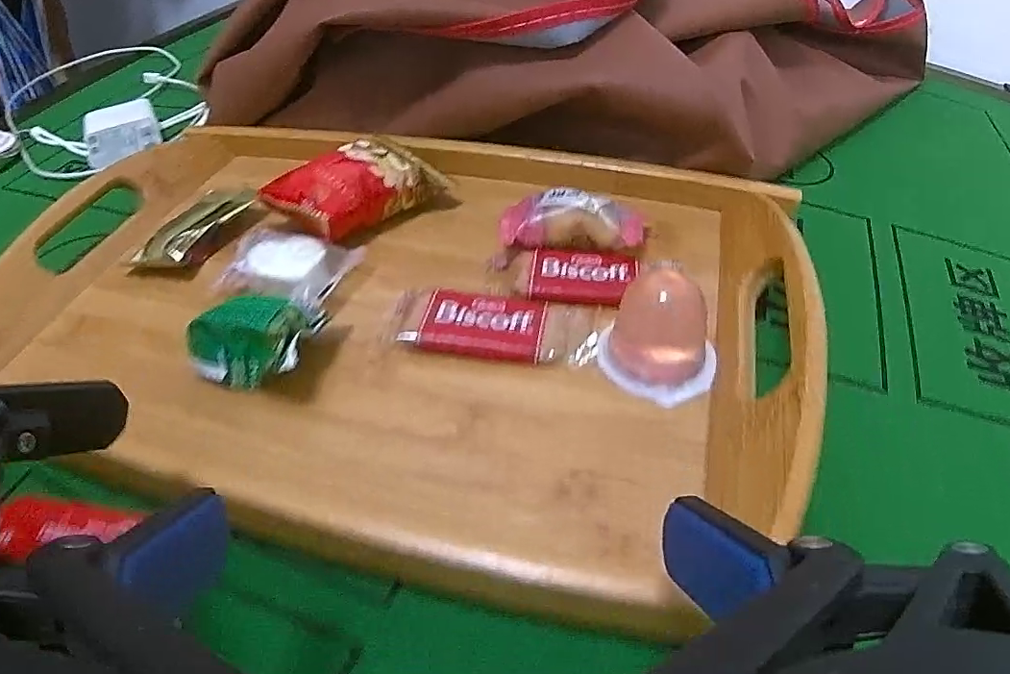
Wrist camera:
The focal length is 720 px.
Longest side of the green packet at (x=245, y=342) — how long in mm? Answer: About 49 millimetres.
